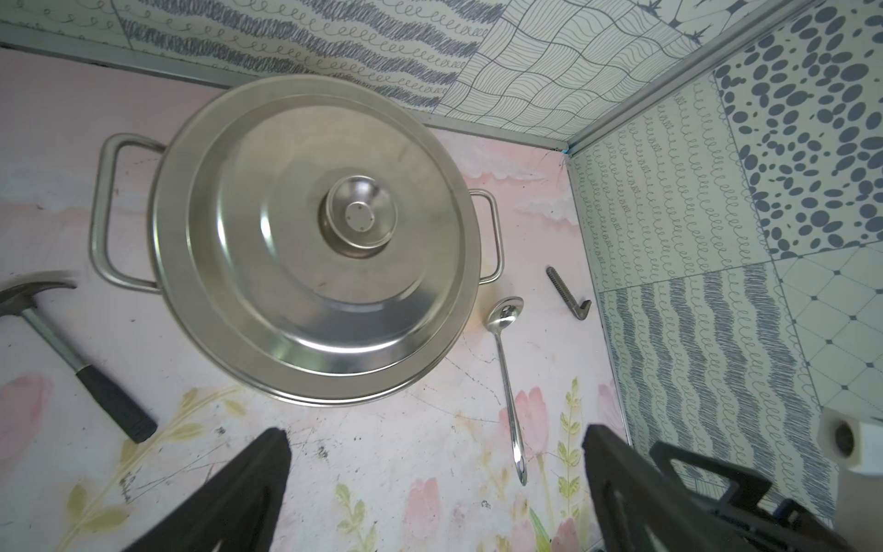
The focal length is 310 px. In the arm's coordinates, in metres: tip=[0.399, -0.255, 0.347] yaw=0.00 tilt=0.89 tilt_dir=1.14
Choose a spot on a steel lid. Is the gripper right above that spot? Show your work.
Steel lid: pixel (314, 225)
Where the gripper would land: (336, 405)
Gap right in the image ≈ -0.031 m
Gap up in the image ≈ 0.122 m
Image right, in the arm's axes = (cos(yaw), sin(yaw)) = (cos(0.00), sin(0.00)) = (1.000, 0.000)
Image up, in the arm's axes = (-sin(yaw), cos(yaw)) = (0.000, 1.000)
Move = gap right × image right + gap up × image up = -0.031 × (1.000, 0.000) + 0.122 × (0.000, 1.000) = (-0.031, 0.122) m
Target = tip + move = (0.399, -0.255) + (-0.031, 0.122) = (0.368, -0.133) m
Length of the move = √((-0.031)² + 0.122²) = 0.126 m
Lined up (within 0.02 m)? 0.126 ≥ 0.02, so no
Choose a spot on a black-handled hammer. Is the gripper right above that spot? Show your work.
Black-handled hammer: pixel (133, 420)
Where the gripper would land: (336, 405)
Gap right in the image ≈ -0.154 m
Gap up in the image ≈ -0.017 m
Image right, in the arm's axes = (cos(yaw), sin(yaw)) = (cos(0.00), sin(0.00)) = (1.000, 0.000)
Image up, in the arm's axes = (-sin(yaw), cos(yaw)) = (0.000, 1.000)
Move = gap right × image right + gap up × image up = -0.154 × (1.000, 0.000) + (-0.017) × (0.000, 1.000) = (-0.154, -0.017) m
Target = tip + move = (0.399, -0.255) + (-0.154, -0.017) = (0.245, -0.272) m
Length of the move = √((-0.154)² + (-0.017)²) = 0.155 m
Lined up (within 0.02 m)? 0.155 ≥ 0.02, so no
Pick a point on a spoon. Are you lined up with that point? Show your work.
Spoon: pixel (507, 309)
Where the gripper would land: (336, 405)
Gap right in the image ≈ 0.279 m
Gap up in the image ≈ 0.115 m
Image right, in the arm's axes = (cos(yaw), sin(yaw)) = (cos(0.00), sin(0.00)) = (1.000, 0.000)
Image up, in the arm's axes = (-sin(yaw), cos(yaw)) = (0.000, 1.000)
Move = gap right × image right + gap up × image up = 0.279 × (1.000, 0.000) + 0.115 × (0.000, 1.000) = (0.279, 0.115) m
Target = tip + move = (0.399, -0.255) + (0.279, 0.115) = (0.678, -0.140) m
Length of the move = √(0.279² + 0.115²) = 0.302 m
Lined up (within 0.02 m)? 0.302 ≥ 0.02, so no
